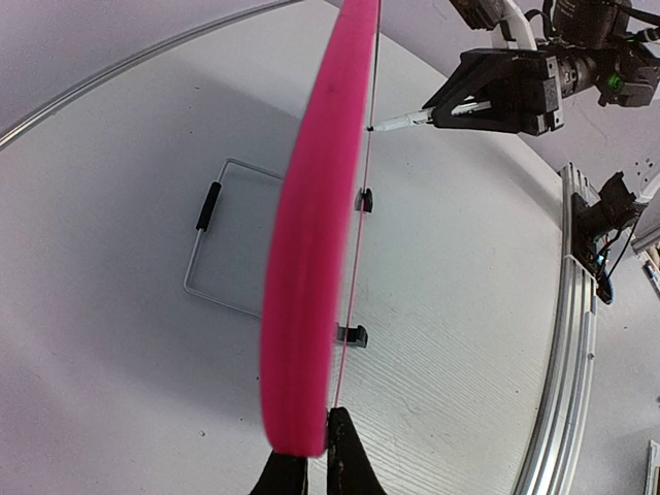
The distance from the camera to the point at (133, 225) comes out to 0.300 m.
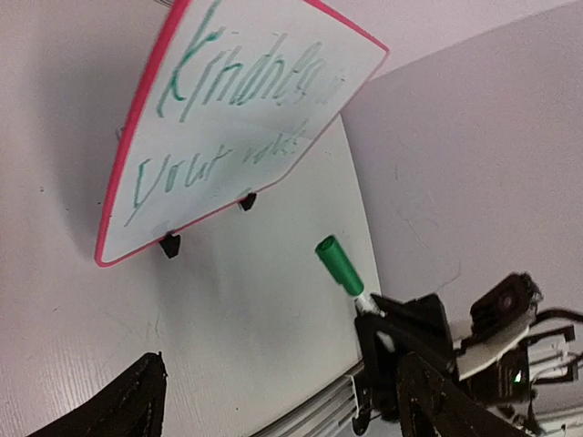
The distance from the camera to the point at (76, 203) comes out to 0.274 m.
